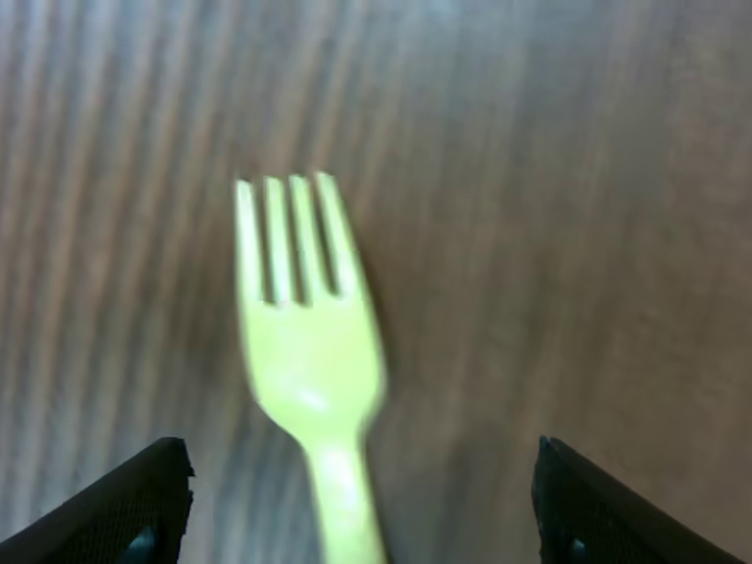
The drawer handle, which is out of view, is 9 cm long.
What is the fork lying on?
A dark brown, streaky surface
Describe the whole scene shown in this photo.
A pale yellow-green fork lies on a dark brown surface with streaks that look like wood grain. Two black gripper fingers show at the bottom corners, and the picture is somewhat blurry.
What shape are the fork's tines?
Long, thin and nearly straight
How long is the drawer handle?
The drawer handle is 9 cm long.
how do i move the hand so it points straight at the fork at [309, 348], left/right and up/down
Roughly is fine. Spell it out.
One centimetre left / two centimetres up.
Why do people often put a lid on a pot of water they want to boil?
A lid traps the heat, so the water boils sooner.
